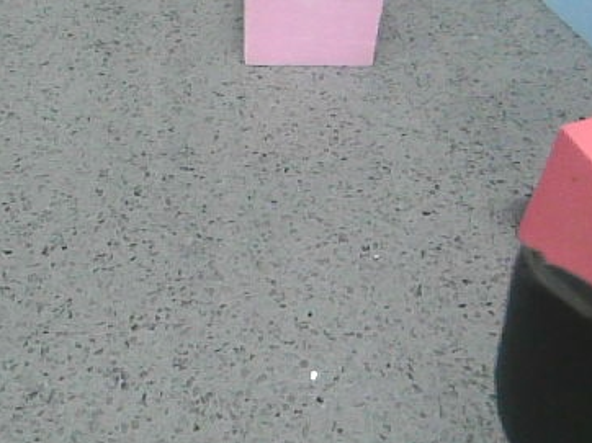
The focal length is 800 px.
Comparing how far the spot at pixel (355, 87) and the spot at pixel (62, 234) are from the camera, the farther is the spot at pixel (355, 87).
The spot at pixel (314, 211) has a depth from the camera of 32.4 cm.
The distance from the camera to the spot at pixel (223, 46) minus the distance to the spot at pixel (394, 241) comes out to 7.1 cm.
